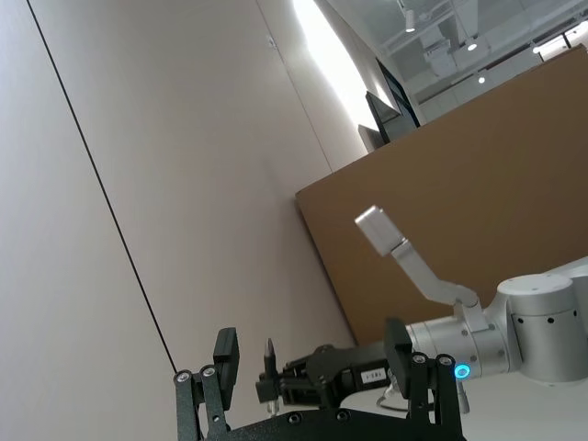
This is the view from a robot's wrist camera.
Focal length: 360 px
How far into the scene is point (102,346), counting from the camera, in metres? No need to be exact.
0.47 m
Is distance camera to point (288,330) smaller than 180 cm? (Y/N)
Y
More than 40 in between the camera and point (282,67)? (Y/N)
Y
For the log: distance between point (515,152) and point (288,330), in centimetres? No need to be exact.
65 cm
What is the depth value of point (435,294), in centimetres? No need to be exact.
32 cm
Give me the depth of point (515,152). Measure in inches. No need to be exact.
32 in
